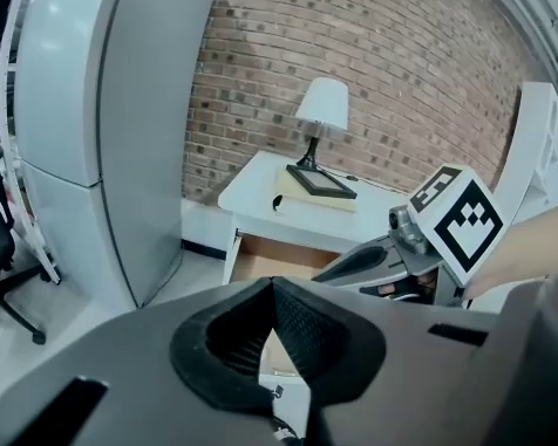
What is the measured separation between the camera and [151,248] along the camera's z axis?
70.9cm

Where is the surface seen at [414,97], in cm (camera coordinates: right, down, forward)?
(72.4, -61.6, 65.7)

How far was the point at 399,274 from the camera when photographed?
0.14 metres

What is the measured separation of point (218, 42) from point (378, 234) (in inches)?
39.25

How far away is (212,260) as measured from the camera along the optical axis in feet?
3.68

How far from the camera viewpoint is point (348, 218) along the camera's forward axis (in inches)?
13.03

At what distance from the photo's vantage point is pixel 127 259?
53.6 centimetres

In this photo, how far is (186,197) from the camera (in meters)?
0.96

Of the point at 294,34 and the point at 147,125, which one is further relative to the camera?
the point at 294,34

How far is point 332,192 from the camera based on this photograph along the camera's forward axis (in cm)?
34.2

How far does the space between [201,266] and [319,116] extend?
1.04 m

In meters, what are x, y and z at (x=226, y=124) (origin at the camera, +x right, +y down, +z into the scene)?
(-0.253, -0.476, 0.752)

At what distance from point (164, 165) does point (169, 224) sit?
339 millimetres

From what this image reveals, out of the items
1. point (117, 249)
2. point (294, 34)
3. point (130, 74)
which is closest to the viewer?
point (130, 74)

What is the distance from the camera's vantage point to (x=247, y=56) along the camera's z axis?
57.9 cm

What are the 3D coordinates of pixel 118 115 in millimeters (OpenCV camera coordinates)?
(-423, -270, 305)

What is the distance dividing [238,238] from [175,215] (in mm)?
644

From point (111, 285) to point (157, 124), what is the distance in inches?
25.24

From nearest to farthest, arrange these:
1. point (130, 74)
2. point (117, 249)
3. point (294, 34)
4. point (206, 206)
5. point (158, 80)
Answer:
point (130, 74)
point (158, 80)
point (117, 249)
point (294, 34)
point (206, 206)

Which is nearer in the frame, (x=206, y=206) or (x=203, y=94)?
(x=203, y=94)

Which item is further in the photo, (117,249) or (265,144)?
(265,144)

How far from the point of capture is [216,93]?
66.6 cm

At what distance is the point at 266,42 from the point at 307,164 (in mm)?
604
